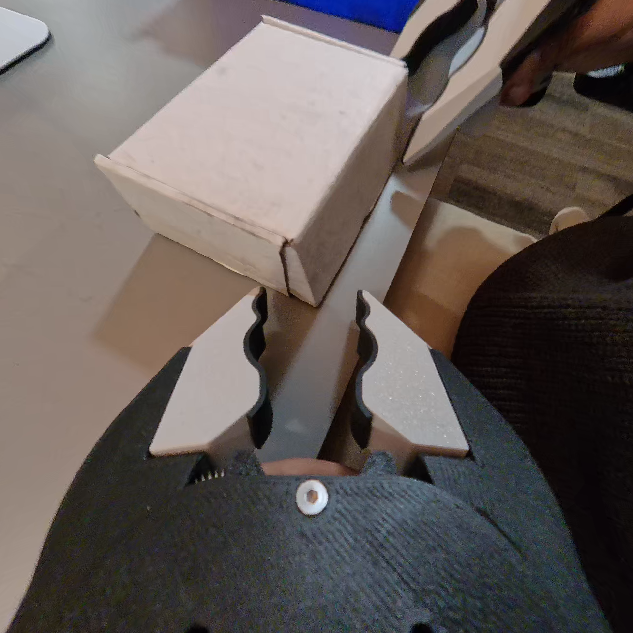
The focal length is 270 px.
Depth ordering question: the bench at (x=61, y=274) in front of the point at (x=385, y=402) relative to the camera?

nope

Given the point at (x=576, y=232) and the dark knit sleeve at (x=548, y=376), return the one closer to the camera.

Between the point at (x=576, y=232) and the dark knit sleeve at (x=548, y=376), the one that comes first in depth is the dark knit sleeve at (x=548, y=376).

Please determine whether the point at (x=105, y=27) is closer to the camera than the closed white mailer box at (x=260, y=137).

nope

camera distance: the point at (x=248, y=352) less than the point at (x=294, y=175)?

yep

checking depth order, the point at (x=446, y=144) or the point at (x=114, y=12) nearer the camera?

Of the point at (x=446, y=144) and the point at (x=114, y=12), the shallower in depth is the point at (x=446, y=144).

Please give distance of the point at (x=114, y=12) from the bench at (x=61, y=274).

The estimated distance from the bench at (x=61, y=274) to the point at (x=114, y=12) is 12.3 in.

